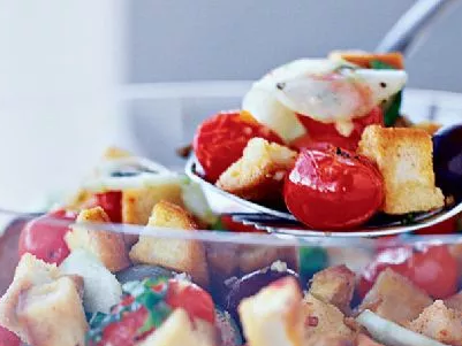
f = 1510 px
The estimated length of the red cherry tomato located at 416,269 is 0.024 meters.
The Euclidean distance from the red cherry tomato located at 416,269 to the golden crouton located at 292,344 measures 0.051 meters.
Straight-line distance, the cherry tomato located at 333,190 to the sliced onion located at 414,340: 0.076 meters.
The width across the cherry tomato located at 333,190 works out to 0.024 meters.
